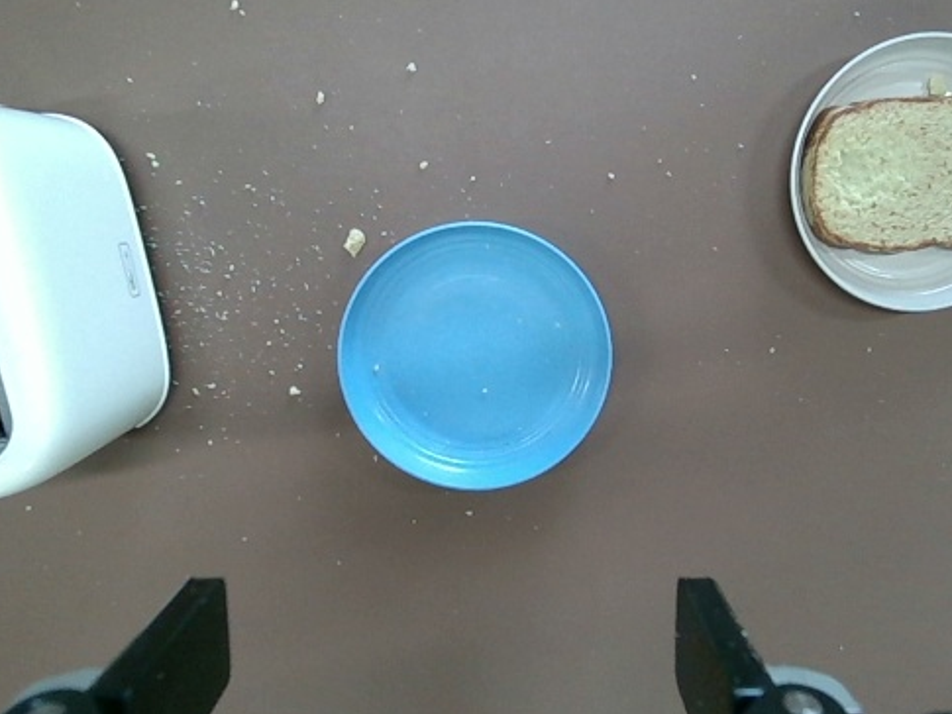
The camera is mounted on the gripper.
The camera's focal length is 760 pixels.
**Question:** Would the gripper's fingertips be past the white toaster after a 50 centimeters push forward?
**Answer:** yes

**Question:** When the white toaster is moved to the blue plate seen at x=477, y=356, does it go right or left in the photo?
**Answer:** right

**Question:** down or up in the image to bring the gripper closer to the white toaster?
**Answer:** up

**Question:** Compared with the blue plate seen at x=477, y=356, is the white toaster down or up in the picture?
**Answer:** up

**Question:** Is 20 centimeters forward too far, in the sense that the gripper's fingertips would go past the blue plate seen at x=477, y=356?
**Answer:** no

